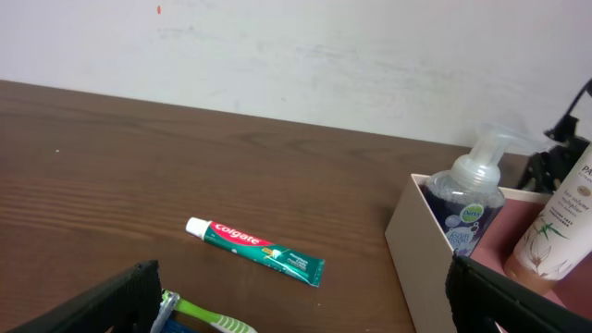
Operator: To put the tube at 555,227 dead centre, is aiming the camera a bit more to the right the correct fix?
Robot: Yes
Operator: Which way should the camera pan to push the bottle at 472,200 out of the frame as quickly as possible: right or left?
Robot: Left
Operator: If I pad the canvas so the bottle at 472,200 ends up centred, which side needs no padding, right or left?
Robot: Left
